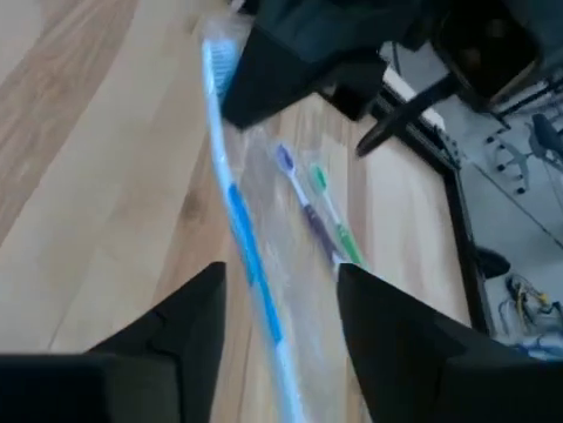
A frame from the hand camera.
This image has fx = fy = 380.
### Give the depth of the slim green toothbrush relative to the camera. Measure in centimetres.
36.6 cm

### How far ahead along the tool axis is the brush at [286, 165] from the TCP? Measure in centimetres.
25.2 cm

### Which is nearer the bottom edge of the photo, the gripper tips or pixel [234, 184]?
the gripper tips

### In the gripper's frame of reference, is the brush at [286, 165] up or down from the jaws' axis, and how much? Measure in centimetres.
2.7 cm down

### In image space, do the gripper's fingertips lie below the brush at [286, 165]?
yes

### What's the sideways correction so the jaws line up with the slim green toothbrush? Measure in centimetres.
6.0 cm right

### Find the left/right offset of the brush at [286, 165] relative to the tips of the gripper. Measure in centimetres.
2.7 cm right

